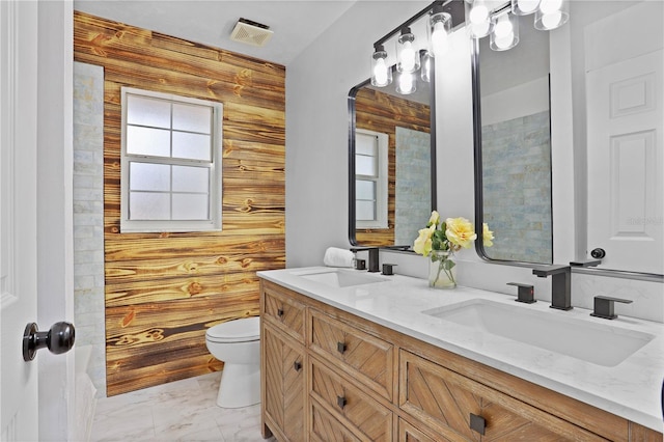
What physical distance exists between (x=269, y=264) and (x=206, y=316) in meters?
0.62

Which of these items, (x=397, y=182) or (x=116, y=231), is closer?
(x=397, y=182)

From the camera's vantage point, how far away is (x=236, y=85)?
286cm

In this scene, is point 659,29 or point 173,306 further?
point 173,306

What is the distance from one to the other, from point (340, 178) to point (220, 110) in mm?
1163

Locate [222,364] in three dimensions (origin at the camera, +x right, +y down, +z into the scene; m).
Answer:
(-0.85, 1.11, 2.82)

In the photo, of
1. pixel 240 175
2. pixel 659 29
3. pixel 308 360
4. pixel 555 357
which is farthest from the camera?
pixel 240 175

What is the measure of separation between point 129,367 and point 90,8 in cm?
234

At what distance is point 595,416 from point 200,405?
2.26 metres

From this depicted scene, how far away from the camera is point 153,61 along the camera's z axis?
2568 mm

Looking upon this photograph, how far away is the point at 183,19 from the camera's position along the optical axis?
2.42 meters

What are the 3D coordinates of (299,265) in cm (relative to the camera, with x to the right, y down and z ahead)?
(-26, 35, 286)

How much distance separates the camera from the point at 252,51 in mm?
2842

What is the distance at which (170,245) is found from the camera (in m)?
2.62

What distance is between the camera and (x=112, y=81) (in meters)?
2.44

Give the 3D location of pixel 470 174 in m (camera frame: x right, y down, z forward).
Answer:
(0.60, -0.20, 1.57)

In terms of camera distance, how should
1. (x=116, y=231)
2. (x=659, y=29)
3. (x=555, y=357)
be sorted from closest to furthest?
(x=555, y=357) → (x=659, y=29) → (x=116, y=231)

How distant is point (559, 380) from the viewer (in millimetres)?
657

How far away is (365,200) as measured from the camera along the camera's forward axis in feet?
7.19

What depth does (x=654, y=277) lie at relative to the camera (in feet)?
3.34

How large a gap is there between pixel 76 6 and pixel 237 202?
1.58 m

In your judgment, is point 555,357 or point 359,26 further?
point 359,26

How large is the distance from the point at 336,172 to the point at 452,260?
1.10 m
